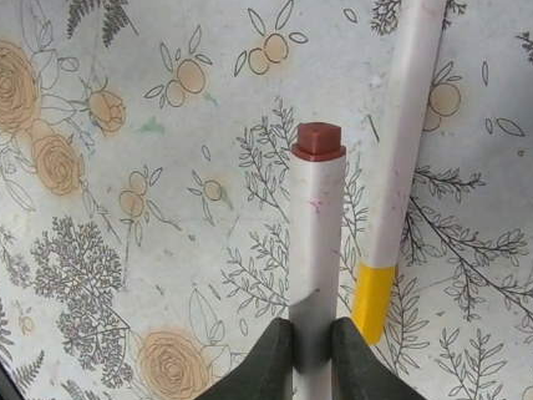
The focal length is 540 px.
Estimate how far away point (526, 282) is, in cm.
17.6
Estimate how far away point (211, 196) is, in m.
0.213
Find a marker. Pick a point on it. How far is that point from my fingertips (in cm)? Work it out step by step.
Where the fingertips would meet: at (312, 329), depth ≈ 14.9 cm
Marker: at (421, 13), depth ≈ 16.1 cm
Forward = object depth - fingertip depth = 16.1 - 14.9 = 1.2 cm
Right of the fingertips ≈ 3.3 cm
Down from the fingertips ≈ -9.3 cm
Total distance = sqrt(forward^2 + right^2 + down^2) = sqrt(1.2^2 + 3.3^2 + (-9.3)^2) = 9.9 cm
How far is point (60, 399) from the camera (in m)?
0.284
